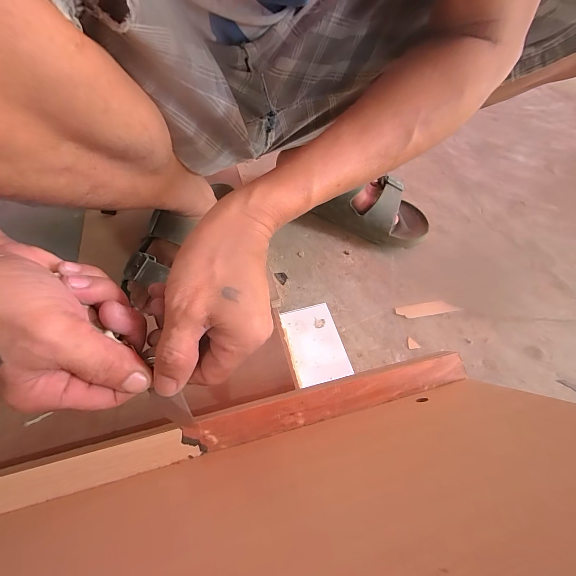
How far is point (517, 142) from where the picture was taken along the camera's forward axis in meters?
0.703

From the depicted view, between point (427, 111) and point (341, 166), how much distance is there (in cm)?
7.2

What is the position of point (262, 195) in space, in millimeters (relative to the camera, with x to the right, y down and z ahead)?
(-16, -59, 189)

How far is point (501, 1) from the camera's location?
189 mm

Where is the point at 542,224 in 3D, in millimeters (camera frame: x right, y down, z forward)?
(448, -111, 522)

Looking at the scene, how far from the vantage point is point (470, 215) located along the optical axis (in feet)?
1.756

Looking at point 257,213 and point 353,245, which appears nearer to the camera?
point 257,213

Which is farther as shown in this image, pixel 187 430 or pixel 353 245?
pixel 353 245

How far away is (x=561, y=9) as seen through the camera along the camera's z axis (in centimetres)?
23.7

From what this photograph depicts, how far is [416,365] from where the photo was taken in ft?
0.745

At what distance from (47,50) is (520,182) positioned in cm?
74.7

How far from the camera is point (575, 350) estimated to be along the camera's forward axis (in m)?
0.378

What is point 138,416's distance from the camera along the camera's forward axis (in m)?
0.250

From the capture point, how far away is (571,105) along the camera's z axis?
784 mm

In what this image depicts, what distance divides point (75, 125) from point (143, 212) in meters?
0.399

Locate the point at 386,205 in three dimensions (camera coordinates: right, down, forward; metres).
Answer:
(0.158, -0.132, 0.477)

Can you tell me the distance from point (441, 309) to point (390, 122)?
28.6 cm

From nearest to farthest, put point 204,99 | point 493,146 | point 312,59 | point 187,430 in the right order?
point 187,430 → point 204,99 → point 312,59 → point 493,146

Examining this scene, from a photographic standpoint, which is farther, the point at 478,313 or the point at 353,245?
the point at 353,245

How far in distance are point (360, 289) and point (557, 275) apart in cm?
30.3

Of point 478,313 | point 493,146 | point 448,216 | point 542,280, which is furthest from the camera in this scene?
point 493,146

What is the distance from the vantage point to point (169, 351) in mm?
173

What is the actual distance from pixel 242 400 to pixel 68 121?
0.720 ft
